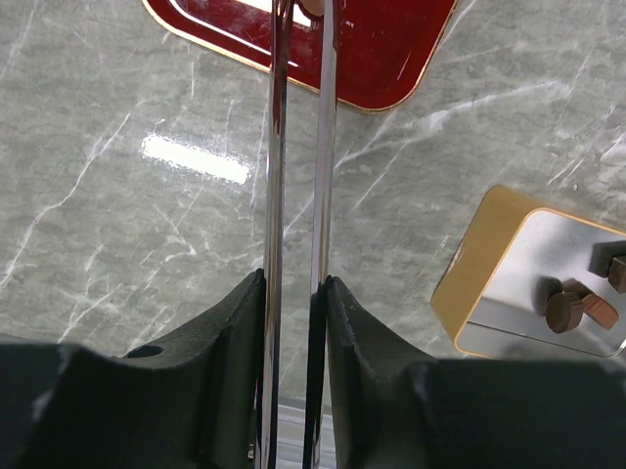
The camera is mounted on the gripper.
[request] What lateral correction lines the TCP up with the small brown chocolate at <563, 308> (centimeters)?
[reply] It comes to 20.3 cm to the right.
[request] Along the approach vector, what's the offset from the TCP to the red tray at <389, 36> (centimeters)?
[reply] 16.0 cm in the pointing direction.
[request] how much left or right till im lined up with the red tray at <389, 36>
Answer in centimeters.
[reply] Best guess: 5.1 cm to the right.
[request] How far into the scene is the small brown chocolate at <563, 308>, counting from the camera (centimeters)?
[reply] It's 29.8 cm away.
